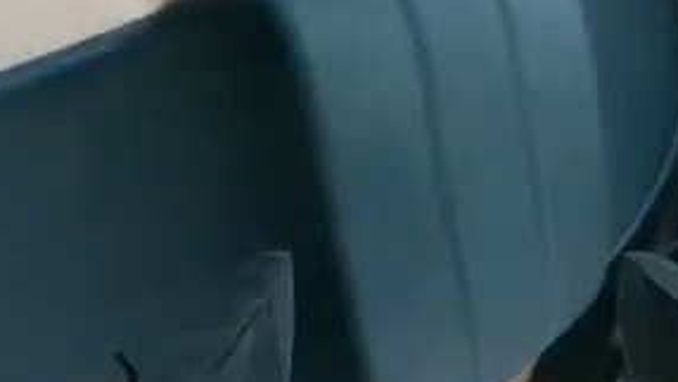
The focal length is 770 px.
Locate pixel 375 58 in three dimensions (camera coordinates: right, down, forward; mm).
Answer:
(7, -23, 134)

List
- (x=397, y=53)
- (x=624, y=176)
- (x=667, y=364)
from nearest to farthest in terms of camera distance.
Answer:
(x=667, y=364) < (x=397, y=53) < (x=624, y=176)

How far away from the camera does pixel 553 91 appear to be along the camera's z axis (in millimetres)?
153

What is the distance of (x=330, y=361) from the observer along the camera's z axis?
0.484 ft

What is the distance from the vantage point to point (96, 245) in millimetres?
157

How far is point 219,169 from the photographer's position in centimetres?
15.8

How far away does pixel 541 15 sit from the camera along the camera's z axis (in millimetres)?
148

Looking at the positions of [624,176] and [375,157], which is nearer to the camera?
[375,157]

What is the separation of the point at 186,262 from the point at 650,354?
98 mm

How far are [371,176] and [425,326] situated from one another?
0.032m

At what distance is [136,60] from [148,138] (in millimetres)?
16

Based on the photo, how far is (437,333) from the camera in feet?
0.492

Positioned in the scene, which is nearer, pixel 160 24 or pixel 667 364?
pixel 667 364

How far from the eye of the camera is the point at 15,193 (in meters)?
0.150

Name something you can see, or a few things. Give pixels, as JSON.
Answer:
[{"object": "black slide", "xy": [432, 107]}]

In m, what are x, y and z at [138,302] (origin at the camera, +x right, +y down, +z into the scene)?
(-0.040, 0.022, 0.161)

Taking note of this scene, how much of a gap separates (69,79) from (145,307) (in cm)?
4.8

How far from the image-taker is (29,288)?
0.153m
